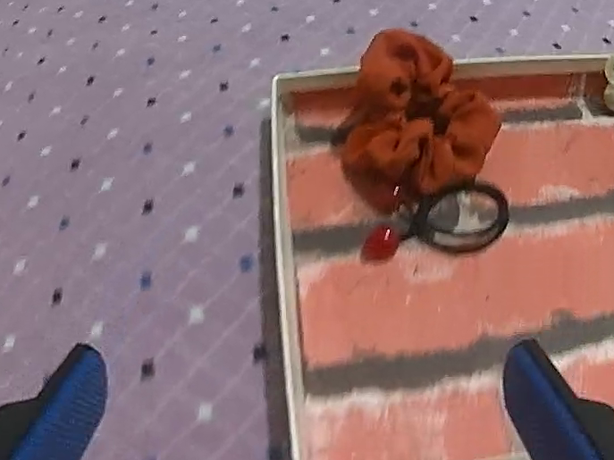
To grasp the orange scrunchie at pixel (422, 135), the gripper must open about 8.2 centimeters.
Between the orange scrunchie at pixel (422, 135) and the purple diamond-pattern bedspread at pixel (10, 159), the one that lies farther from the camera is the purple diamond-pattern bedspread.
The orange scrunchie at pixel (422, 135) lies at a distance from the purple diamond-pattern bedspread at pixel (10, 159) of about 28.0 centimeters.
